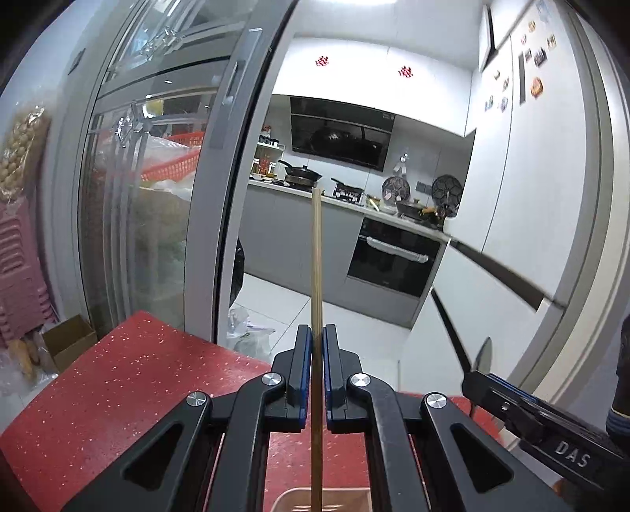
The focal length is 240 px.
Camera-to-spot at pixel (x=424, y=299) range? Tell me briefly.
1.68 metres or so.
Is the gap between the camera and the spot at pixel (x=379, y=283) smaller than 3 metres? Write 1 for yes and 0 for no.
1
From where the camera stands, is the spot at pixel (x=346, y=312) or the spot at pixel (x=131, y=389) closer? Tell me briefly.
Going with the spot at pixel (x=131, y=389).
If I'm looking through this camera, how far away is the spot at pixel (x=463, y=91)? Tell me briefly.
1.26 metres.
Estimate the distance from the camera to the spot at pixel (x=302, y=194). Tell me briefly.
Depth: 1.71 metres.
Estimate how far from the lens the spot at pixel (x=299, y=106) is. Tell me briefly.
Approximately 1.72 metres.
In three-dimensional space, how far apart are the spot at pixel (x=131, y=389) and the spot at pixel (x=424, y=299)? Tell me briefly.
Somewhere around 1.79 metres.
